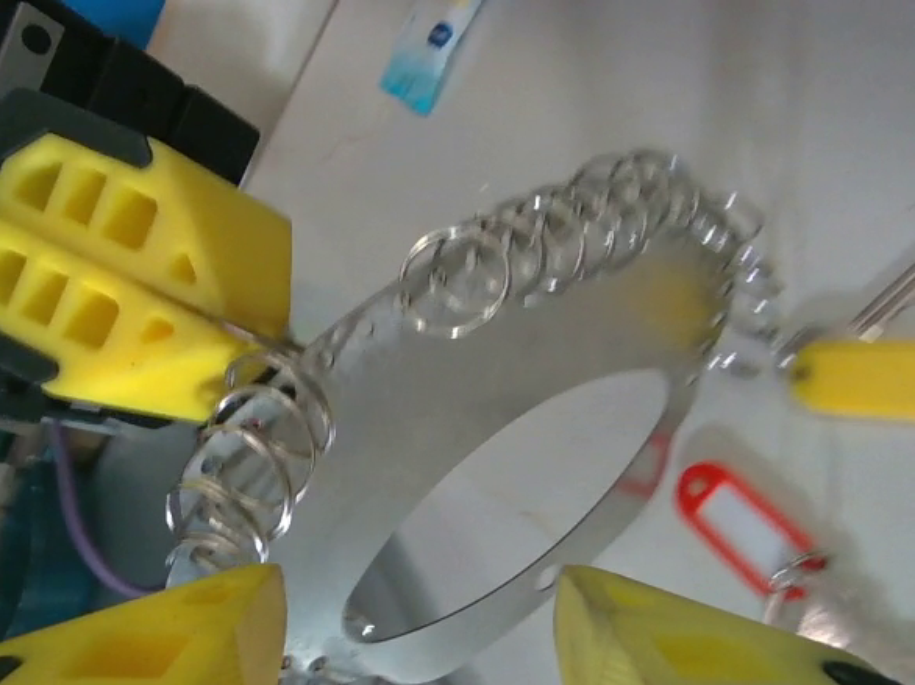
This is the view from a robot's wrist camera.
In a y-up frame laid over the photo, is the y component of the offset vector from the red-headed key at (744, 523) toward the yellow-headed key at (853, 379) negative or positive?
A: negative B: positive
B
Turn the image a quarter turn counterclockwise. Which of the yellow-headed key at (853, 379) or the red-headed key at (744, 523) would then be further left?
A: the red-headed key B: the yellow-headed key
B
